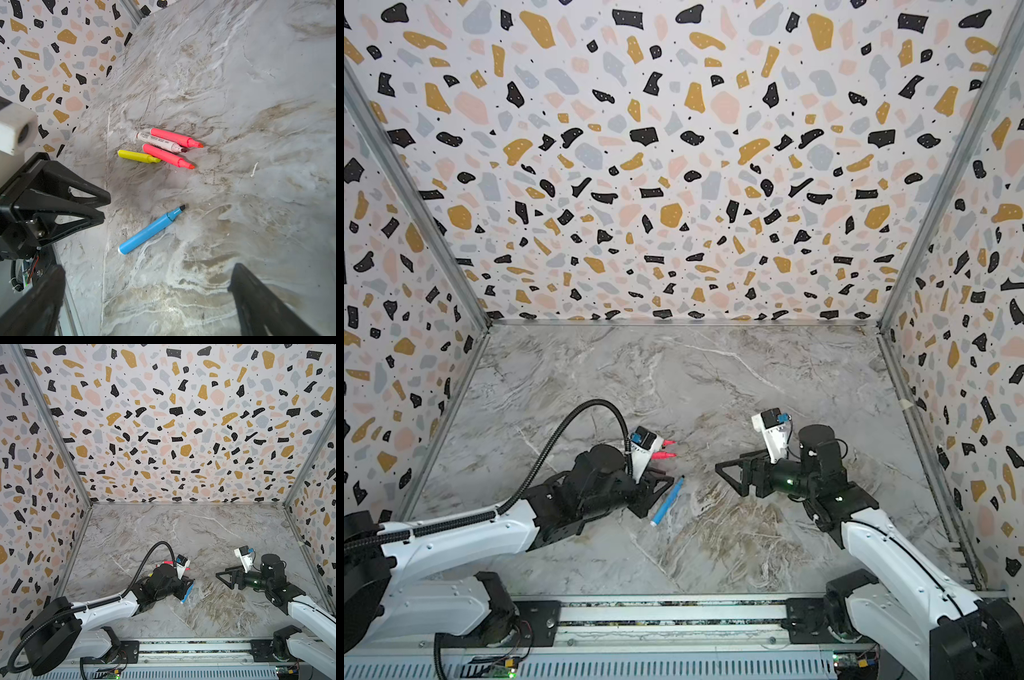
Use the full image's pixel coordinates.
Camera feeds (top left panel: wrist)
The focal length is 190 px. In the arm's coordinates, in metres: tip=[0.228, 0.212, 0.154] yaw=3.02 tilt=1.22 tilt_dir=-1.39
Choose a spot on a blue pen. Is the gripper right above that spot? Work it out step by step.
Blue pen: pixel (150, 230)
Spot straight below the gripper: (238, 293)
Error right in the picture ≈ -0.097 m
Error up in the picture ≈ 0.076 m
Picture right, in the arm's axes = (cos(yaw), sin(yaw)) = (cos(3.02), sin(3.02)) = (-0.993, 0.121)
Picture up, in the arm's axes = (-sin(yaw), cos(yaw)) = (-0.121, -0.993)
Move = error right · picture right + error up · picture up = -0.097 · (-0.993, 0.121) + 0.076 · (-0.121, -0.993) = (0.087, -0.087) m
Target = tip + move = (0.228, 0.212) + (0.087, -0.087) = (0.315, 0.125) m
Distance to move = √(0.087² + (-0.087)²) = 0.123 m
Lined up (within 0.02 m)? 0.123 ≥ 0.02, so no
